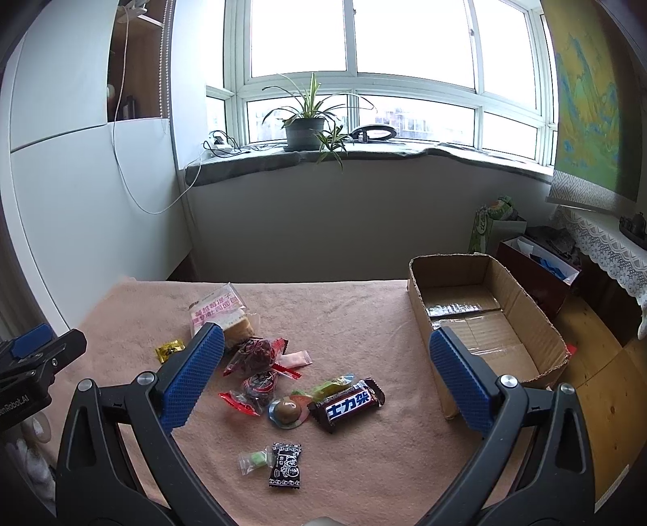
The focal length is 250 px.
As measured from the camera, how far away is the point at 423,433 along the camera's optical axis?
19.6 cm

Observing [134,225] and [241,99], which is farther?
[241,99]

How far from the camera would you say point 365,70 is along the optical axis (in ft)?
4.007

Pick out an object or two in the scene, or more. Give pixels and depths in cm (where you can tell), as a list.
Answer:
- box (538, 320)
- bar (348, 405): 22.3 cm
- worktop (356, 308): 38.9 cm

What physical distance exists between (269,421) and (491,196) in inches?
39.20

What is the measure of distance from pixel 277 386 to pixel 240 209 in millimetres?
682

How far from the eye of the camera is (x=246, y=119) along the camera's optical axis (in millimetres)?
1339

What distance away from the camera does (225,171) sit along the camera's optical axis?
0.759m

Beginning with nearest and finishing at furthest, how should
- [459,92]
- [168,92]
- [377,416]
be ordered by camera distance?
[377,416] → [168,92] → [459,92]

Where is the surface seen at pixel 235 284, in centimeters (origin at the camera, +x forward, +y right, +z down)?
(45.3, -16.9, 5.4)

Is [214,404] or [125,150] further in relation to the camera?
[125,150]

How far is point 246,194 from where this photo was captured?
31.37 inches

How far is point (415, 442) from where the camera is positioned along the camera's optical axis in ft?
0.619

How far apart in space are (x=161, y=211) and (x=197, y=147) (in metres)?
0.393

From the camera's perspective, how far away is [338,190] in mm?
797

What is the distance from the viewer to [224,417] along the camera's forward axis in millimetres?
219

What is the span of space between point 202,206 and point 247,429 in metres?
0.792

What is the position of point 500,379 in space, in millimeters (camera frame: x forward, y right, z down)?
(62, 60, 42)
